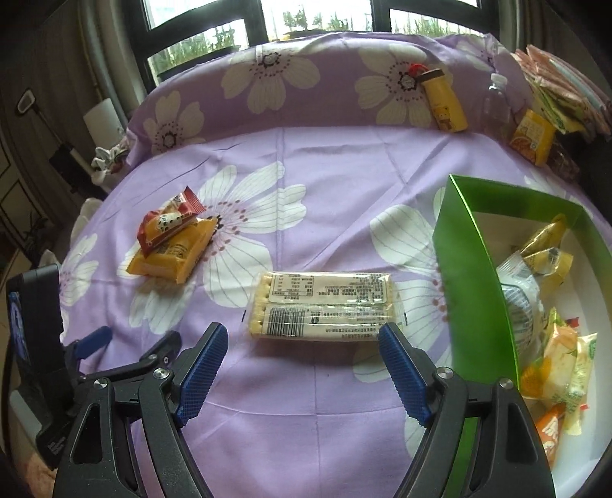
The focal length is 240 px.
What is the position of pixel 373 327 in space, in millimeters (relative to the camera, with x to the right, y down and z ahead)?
(45, 42, 144)

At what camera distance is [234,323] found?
0.585 feet

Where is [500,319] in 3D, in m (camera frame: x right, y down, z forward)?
(0.094, 0.027, 0.081)

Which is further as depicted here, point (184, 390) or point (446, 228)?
point (446, 228)

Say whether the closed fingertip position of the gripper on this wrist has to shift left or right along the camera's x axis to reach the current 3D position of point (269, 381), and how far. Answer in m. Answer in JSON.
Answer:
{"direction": "left", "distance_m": 0.025}

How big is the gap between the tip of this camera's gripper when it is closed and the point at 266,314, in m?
0.042

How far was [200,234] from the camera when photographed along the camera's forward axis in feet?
0.731

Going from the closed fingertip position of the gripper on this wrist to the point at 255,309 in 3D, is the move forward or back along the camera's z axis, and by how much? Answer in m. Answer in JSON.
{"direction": "forward", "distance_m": 0.035}

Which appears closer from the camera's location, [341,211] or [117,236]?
[341,211]

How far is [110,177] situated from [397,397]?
0.766 meters

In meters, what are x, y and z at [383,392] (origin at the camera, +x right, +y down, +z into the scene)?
(0.051, 0.083, 0.129)

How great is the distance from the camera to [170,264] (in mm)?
198

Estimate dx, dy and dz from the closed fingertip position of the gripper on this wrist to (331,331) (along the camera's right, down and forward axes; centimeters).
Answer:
(1.6, 0.8, 1.8)

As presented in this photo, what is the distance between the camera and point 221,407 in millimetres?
135

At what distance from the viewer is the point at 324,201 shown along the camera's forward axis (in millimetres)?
253

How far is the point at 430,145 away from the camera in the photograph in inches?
12.15

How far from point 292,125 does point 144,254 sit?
0.363 m

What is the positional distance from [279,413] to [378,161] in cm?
30.8

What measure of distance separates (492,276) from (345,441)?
0.413ft

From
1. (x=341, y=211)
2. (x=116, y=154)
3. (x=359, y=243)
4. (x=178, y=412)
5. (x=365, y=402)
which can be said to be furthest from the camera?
(x=116, y=154)

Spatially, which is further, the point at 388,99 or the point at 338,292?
the point at 388,99

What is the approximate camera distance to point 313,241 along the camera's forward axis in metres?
0.220

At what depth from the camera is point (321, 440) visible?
4.52 inches

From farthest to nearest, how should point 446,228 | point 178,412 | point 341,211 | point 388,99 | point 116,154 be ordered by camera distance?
1. point 116,154
2. point 388,99
3. point 341,211
4. point 446,228
5. point 178,412

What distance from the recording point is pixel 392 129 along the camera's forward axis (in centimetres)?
36.1

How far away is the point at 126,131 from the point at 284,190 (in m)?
0.608

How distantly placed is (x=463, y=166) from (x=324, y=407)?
347 mm
